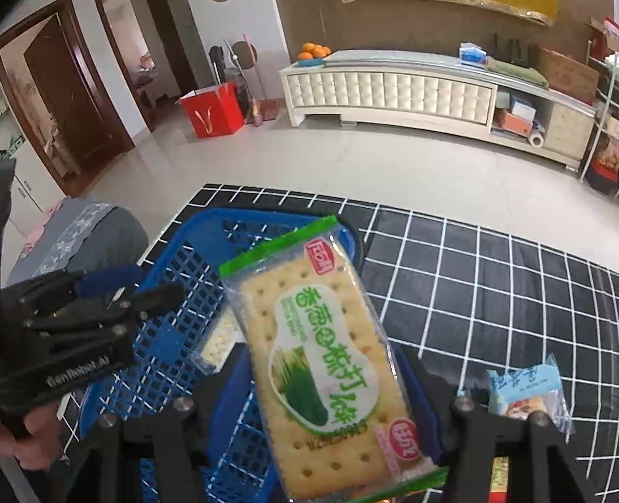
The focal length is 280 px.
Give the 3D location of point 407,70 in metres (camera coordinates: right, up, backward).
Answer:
(0.457, 0.896, -1.095)

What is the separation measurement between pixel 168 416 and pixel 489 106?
154.5 centimetres

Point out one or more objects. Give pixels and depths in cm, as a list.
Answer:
- green-trimmed cracker pack (322, 364): 9.9 cm

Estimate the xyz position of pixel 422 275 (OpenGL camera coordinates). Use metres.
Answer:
(0.135, -0.028, -0.314)

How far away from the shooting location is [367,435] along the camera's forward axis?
8.0 centimetres

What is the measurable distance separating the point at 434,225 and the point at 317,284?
0.980 ft

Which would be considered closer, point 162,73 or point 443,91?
point 443,91

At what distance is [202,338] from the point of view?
27.9 centimetres

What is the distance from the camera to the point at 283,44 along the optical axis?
1.494 meters

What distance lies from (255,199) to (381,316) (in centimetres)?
29.3

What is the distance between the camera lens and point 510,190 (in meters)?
0.980

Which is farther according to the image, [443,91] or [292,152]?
[292,152]

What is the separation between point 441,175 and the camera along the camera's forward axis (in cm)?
110.1

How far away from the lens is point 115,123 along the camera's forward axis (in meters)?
2.087

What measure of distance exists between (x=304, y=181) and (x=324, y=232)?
1.140m

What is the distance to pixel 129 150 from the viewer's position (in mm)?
2336

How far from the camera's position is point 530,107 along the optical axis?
91.2cm

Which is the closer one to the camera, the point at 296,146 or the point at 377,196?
the point at 377,196
